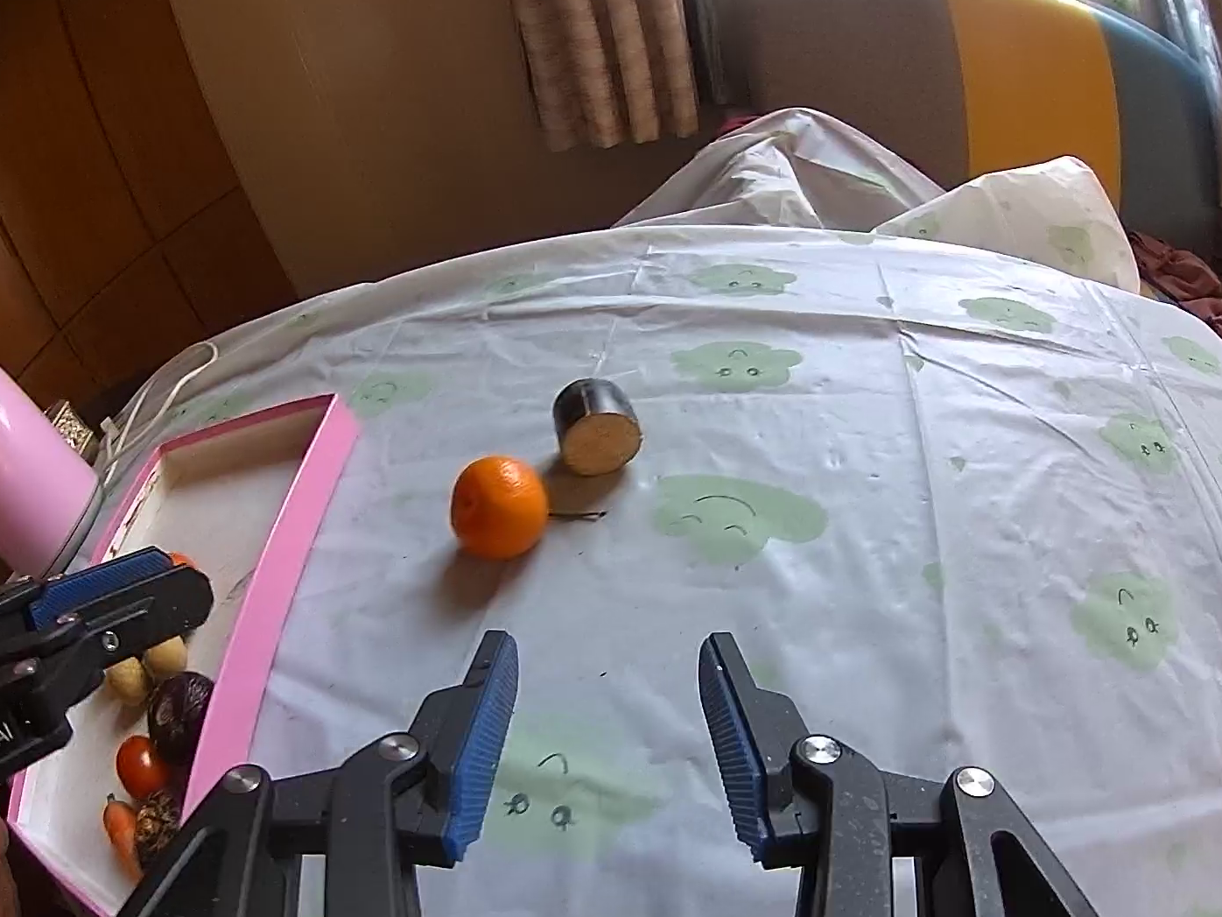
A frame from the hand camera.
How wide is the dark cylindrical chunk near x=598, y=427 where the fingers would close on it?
3.3 cm
